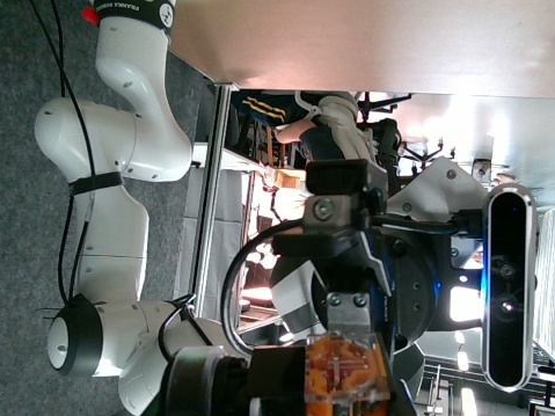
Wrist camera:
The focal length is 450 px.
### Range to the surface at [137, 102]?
0.794 m.

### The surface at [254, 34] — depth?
1.115 m.

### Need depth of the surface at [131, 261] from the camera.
0.684 m.

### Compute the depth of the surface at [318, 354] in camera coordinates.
0.138 m.

